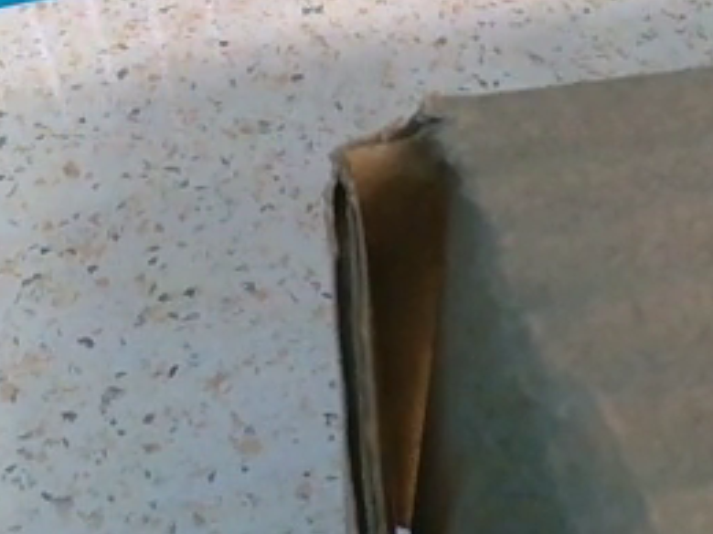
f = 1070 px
Q: Find the depth of the spot at pixel [272, 28]. Answer in centimeters. Roughly is fine.
A: 30 cm
Q: From the camera, how far is the spot at pixel [89, 494]? Answer in centimeters. Roughly is fine.
A: 23 cm
Q: How far is the spot at pixel [1, 184] from where the picture was taken? Answer in centimeters. Roughly is fine.
A: 27 cm
Q: Would you say the spot at pixel [667, 4] lies more than 10 cm from where the camera is?
A: yep
Q: The spot at pixel [78, 146] and the spot at pixel [1, 184]: distance? Answer in centimeters. Roughly is fine.
A: 2 cm
Q: what depth is the spot at pixel [149, 428] at
Answer in centimeters. Roughly is fine.
A: 23 cm
Q: i need the depth for the spot at pixel [78, 146]
Answer in centimeters. Roughly is fine.
A: 28 cm
